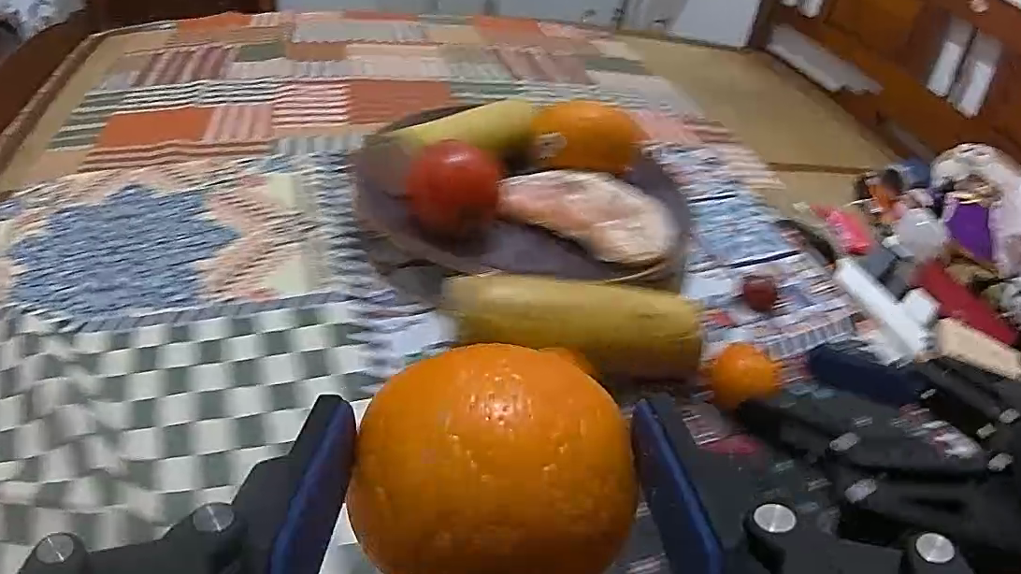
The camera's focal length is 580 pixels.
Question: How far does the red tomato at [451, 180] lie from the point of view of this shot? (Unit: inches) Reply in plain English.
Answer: I'd estimate 10.6 inches.

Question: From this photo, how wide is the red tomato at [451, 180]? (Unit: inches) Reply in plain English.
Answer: About 1.7 inches, judging by the image.

